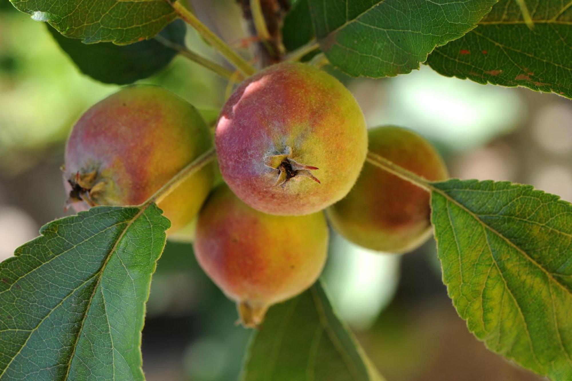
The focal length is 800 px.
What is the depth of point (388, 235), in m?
0.247
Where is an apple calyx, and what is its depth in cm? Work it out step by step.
Pixel: (288, 167)
Edges: (264, 160), (319, 180)
Span in the image = sqrt((319 - 264)^2 + (180 - 160)^2) = 59 px
Actual span ≈ 1.4 cm
Distance from the camera = focal length * actual span / span in the image = 800 * 1.4 / 59 = 19.0 cm
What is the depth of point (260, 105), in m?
0.200
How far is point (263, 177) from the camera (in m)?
0.199
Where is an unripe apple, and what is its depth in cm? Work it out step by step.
Pixel: (290, 140)
Edges: (244, 202), (336, 79)
Span in the image = sqrt((336 - 244)^2 + (202 - 79)^2) = 154 px
Actual span ≈ 3.9 cm
Distance from the camera = focal length * actual span / span in the image = 800 * 3.9 / 154 = 20.3 cm
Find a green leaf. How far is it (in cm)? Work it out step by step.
Pixel: (123, 56)
Edges: (71, 59), (183, 44)
Span in the image = sqrt((183 - 71)^2 + (59 - 44)^2) = 113 px
Actual span ≈ 3.8 cm
Distance from the camera = focal length * actual span / span in the image = 800 * 3.8 / 113 = 26.9 cm
